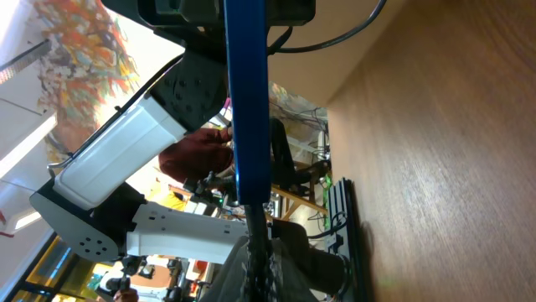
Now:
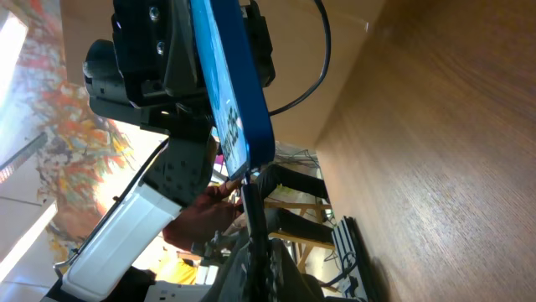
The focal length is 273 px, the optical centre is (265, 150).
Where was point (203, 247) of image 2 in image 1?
[196, 184]
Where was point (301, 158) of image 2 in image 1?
[306, 118]
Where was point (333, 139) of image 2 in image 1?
[348, 100]
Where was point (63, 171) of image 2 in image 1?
[65, 84]
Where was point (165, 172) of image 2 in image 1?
[175, 88]
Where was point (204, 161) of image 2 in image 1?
[220, 85]
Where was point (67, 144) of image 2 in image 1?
[71, 57]
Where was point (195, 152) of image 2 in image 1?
[211, 72]
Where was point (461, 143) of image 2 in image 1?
[491, 122]
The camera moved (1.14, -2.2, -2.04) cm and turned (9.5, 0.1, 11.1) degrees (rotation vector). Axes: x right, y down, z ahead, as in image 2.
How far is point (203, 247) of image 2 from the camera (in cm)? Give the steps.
In image 1: (196, 184)
Lens distortion: small
Corrected for the turn = (196, 184) rotated by (-9.5, -0.1, -11.1) degrees = (205, 245)
Shift in x = 205 - 203 = 2 px, too small to triangulate
Depth ~ 155.9 cm
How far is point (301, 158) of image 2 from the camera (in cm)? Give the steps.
In image 1: (306, 118)
Lens distortion: small
Corrected for the turn = (306, 118) rotated by (-9.5, -0.1, -11.1) degrees = (303, 156)
Shift in x = 303 - 301 = 2 px, too small to triangulate
Depth ~ 245.0 cm
